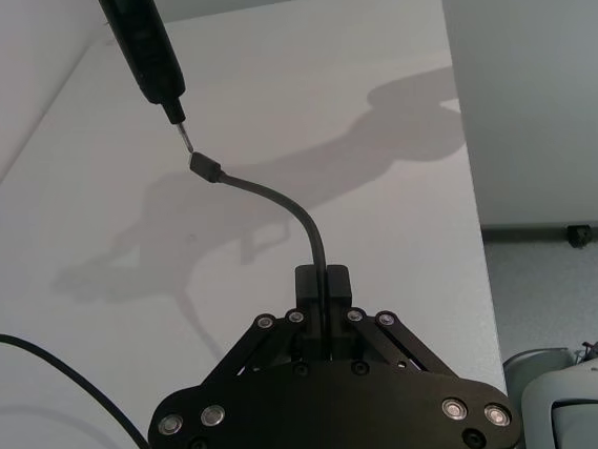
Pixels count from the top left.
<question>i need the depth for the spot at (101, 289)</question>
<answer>36.2 cm</answer>
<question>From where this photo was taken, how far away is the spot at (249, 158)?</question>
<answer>42.8 cm</answer>
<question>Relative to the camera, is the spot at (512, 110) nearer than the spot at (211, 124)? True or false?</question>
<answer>False</answer>
